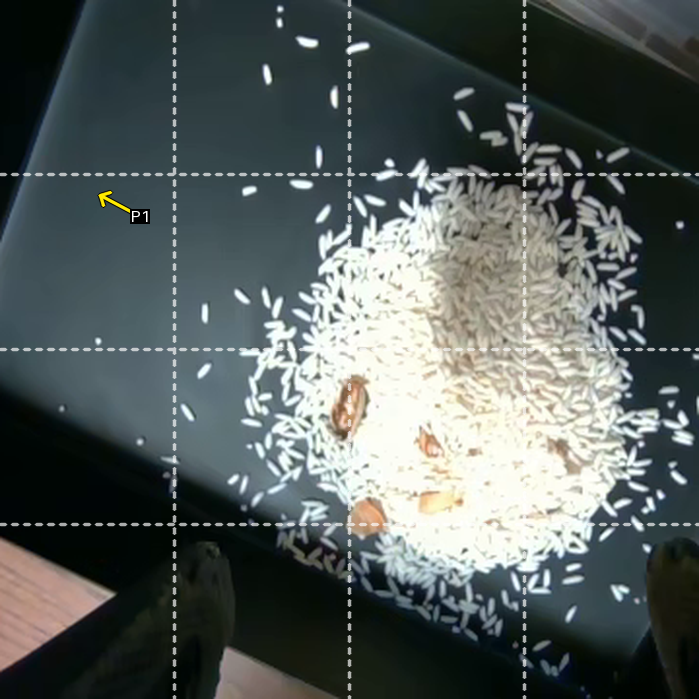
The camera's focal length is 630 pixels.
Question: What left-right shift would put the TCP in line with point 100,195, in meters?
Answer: left by 0.105 m

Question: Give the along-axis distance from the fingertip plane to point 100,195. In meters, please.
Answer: 0.129 m

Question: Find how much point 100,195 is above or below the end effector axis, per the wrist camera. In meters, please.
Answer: up by 0.029 m

